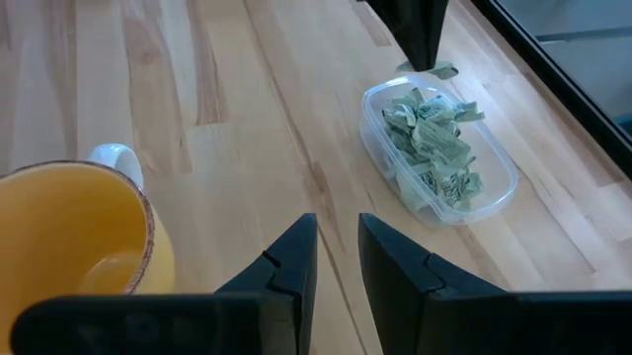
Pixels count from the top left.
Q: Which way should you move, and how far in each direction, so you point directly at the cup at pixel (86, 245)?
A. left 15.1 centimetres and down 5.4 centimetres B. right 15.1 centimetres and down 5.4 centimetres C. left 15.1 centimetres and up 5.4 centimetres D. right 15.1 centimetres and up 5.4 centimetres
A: A
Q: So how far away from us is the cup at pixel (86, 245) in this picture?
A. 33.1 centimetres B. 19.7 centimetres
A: B
